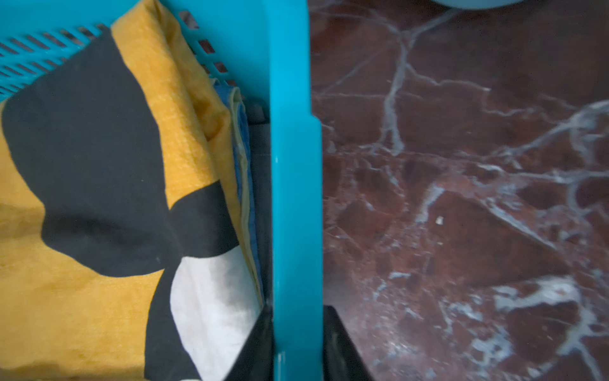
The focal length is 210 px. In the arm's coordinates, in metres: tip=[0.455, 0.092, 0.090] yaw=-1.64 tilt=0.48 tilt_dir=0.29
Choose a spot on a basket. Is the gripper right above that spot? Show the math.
Basket: at (248, 41)
Going straight down, the gripper lands at: (300, 313)
Offset right in the picture: about -0.029 m
Offset up in the picture: about 0.121 m
Picture right, in the arm's axes = (cos(yaw), sin(yaw)) = (cos(-1.64), sin(-1.64)) = (-0.069, -0.998)
Picture up, in the arm's axes = (-sin(yaw), cos(yaw)) = (0.998, -0.069)
Move = offset right * picture right + offset up * picture up = -0.029 * (-0.069, -0.998) + 0.121 * (0.998, -0.069) = (0.123, 0.021) m
Target = tip + move = (0.455, 0.092) + (0.123, 0.021) = (0.578, 0.113) m
Length of the move = sqrt(0.123^2 + 0.021^2) = 0.125 m
Lined up (within 0.02 m)? 0.125 >= 0.02, so no
